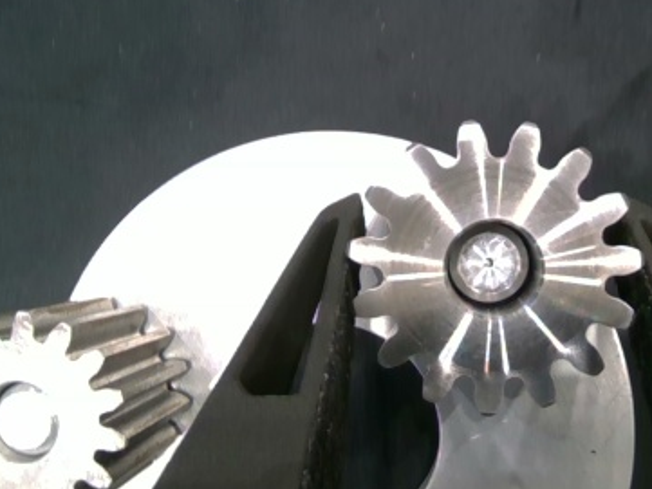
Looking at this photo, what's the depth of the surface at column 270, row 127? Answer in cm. Approximately 14.4 cm.
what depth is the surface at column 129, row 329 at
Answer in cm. The depth is 13.5 cm.
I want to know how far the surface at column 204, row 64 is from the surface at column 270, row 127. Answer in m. The distance is about 0.022 m.
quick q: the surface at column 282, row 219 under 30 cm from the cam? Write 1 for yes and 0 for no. 1
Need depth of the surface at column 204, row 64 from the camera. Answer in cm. 14.8 cm from the camera.
